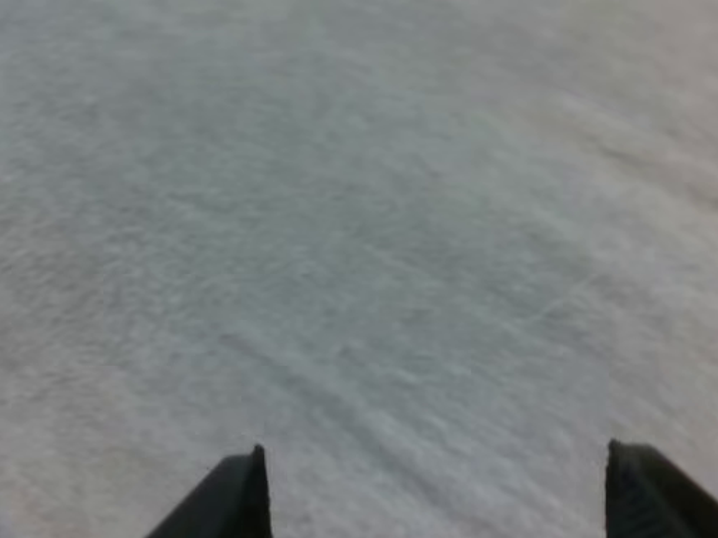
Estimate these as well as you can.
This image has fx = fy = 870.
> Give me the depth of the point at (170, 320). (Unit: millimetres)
Its depth is about 433 millimetres.
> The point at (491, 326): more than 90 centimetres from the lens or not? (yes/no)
no
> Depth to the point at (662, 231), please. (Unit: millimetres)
The point at (662, 231) sits about 463 millimetres away.
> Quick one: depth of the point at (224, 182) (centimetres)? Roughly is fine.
48 centimetres, roughly.
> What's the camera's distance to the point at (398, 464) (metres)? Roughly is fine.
About 0.39 metres.
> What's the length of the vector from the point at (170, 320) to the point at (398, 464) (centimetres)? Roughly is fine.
Close to 13 centimetres.
